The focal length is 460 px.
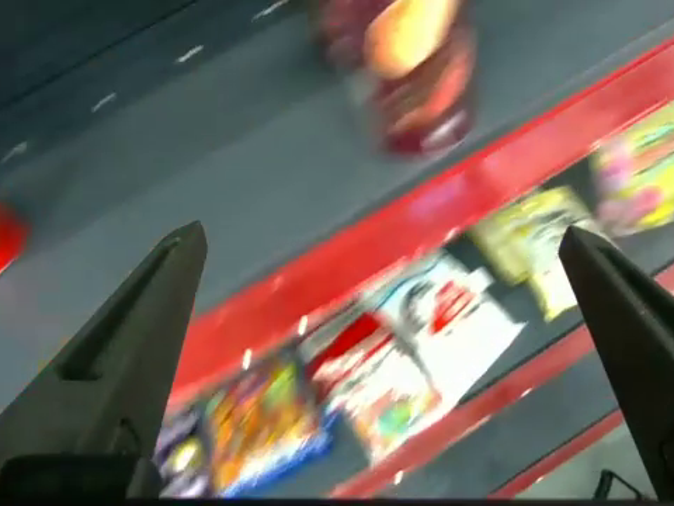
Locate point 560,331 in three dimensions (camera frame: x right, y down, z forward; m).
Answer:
(0.301, 0.105, 0.605)

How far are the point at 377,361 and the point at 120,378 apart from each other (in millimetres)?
553

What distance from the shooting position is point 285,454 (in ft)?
1.918

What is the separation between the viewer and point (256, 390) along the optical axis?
648mm

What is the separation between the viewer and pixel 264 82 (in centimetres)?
40.1

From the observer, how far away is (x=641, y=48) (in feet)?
0.906

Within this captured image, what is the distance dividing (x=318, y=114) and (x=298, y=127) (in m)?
0.018

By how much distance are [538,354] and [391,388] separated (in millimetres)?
201

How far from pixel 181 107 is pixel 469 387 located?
1.548 feet

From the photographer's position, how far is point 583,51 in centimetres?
28.7

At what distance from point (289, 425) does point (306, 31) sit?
46.7 centimetres

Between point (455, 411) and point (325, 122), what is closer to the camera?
point (325, 122)

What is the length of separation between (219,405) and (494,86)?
54.7 centimetres

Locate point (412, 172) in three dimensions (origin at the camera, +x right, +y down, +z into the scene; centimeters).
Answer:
(4.5, -4.8, 27.5)

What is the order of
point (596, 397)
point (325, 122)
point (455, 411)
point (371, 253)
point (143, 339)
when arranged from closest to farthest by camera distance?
point (143, 339) < point (371, 253) < point (325, 122) < point (455, 411) < point (596, 397)

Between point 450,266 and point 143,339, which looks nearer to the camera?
point 143,339

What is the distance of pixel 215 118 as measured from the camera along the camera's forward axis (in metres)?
0.392

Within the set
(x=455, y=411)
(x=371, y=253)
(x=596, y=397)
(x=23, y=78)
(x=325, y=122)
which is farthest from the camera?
(x=596, y=397)

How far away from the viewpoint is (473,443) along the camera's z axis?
3.022 ft

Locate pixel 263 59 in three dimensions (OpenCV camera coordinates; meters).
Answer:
(-0.067, -0.176, 0.426)

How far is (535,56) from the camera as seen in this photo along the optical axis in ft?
0.983

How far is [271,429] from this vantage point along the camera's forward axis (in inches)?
23.97

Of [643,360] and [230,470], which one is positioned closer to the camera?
[643,360]
